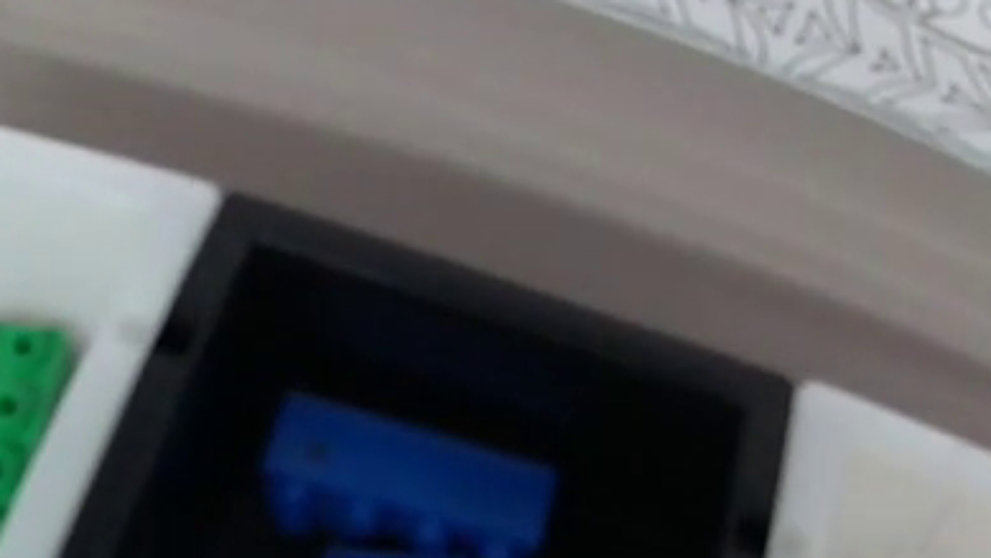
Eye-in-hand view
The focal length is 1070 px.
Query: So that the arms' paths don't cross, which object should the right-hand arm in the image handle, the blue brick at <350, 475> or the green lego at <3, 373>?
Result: the blue brick
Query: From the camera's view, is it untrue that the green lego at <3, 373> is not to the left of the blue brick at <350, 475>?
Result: yes
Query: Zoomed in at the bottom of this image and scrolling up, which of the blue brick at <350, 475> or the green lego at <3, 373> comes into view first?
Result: the blue brick
